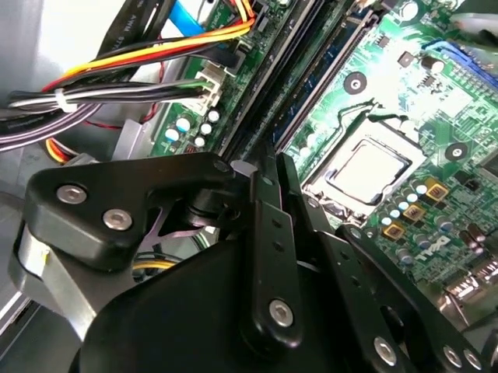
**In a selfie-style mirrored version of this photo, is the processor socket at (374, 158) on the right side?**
No

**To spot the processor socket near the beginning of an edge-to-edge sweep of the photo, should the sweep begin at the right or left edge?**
Right

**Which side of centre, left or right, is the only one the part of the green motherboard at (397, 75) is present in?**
Right

